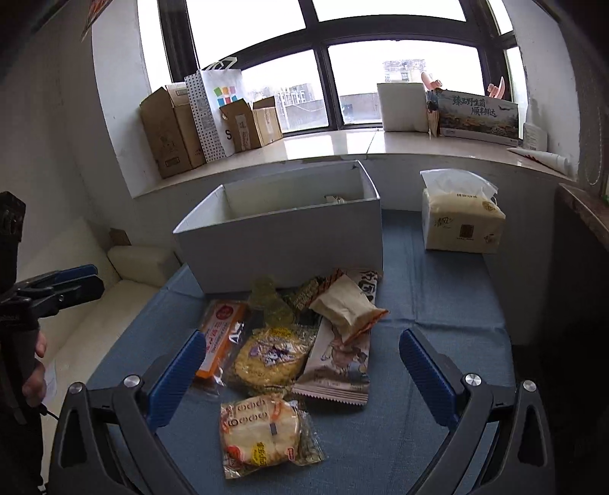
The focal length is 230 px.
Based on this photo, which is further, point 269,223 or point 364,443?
point 269,223

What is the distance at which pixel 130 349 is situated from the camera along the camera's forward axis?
0.29 meters

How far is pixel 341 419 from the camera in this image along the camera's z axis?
18.2 cm

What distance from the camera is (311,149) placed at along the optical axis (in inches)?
21.66

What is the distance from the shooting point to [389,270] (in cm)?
32.9

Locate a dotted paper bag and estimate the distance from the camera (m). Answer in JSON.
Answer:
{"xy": [214, 110], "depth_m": 0.719}

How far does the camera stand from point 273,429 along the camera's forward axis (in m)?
0.17

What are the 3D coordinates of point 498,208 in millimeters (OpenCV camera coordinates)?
(315, -87, 265)

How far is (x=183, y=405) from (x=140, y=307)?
80.5cm

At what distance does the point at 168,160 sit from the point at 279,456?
3.493 feet

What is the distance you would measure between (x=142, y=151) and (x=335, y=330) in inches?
42.08

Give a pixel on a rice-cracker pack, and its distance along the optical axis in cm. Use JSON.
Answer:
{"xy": [260, 432], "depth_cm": 16.7}

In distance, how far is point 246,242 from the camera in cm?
30.2

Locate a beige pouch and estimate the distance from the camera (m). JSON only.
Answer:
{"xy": [344, 308], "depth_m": 0.236}

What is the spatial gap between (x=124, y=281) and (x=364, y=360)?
4.310 ft

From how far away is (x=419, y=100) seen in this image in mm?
553

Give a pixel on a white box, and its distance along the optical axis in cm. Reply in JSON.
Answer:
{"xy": [403, 106], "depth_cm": 59.4}

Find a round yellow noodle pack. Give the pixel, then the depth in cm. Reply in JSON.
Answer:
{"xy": [272, 356], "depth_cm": 23.1}

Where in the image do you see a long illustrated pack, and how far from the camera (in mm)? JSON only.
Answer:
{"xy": [340, 361], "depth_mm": 209}

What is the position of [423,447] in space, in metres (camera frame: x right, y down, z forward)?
(0.108, 0.161, 0.135)

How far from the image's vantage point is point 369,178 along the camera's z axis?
0.31m

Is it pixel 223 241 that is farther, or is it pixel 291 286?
pixel 291 286

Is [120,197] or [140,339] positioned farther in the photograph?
[120,197]
